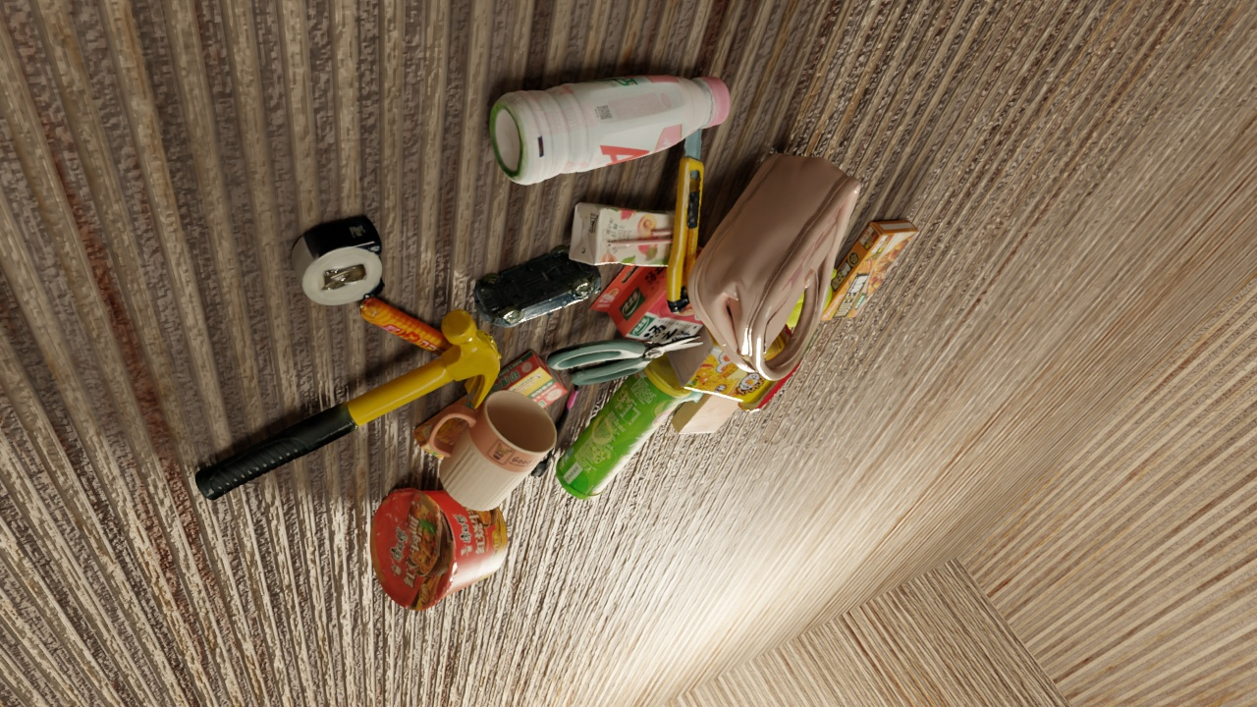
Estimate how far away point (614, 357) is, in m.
0.976
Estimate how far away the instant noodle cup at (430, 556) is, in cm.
105.5
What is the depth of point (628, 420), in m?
1.074
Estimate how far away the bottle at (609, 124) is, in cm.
70.5
